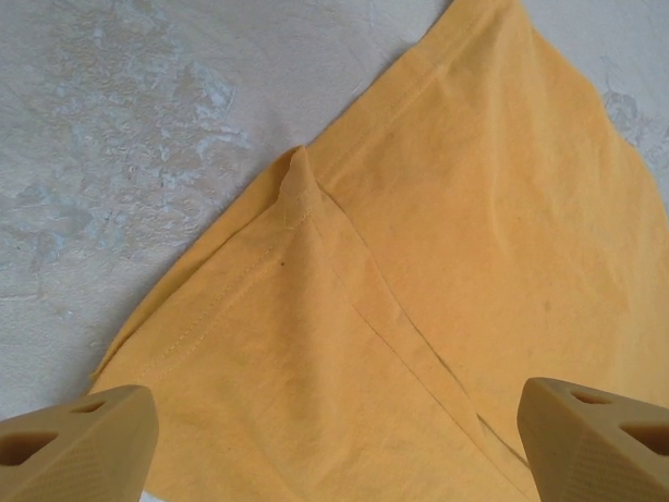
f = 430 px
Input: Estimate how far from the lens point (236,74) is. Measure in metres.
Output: Estimated at 0.191 metres.
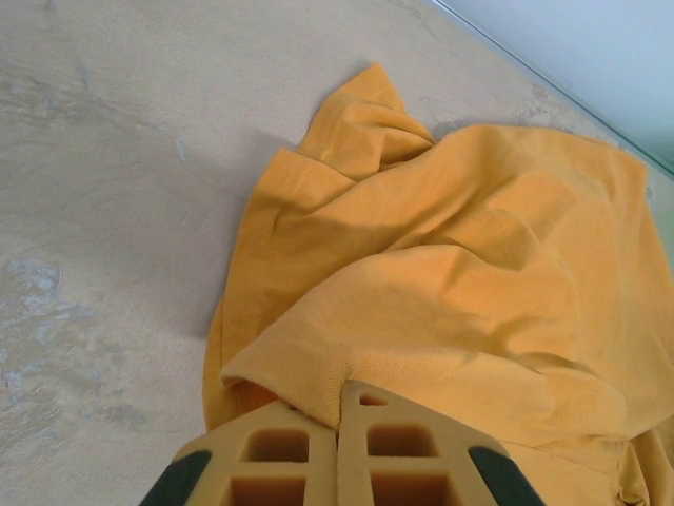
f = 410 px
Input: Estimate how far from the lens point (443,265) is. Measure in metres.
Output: Estimated at 0.264 metres.
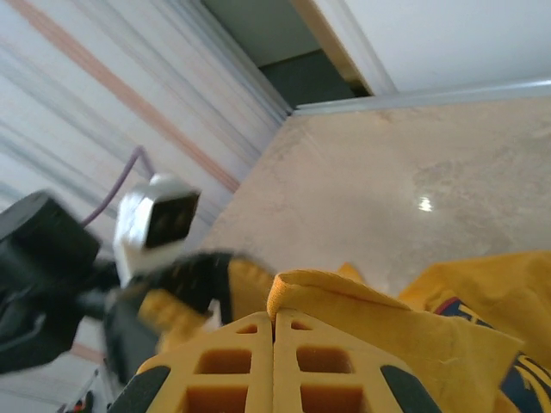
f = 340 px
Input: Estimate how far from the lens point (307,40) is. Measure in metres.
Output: Estimated at 3.018 metres.
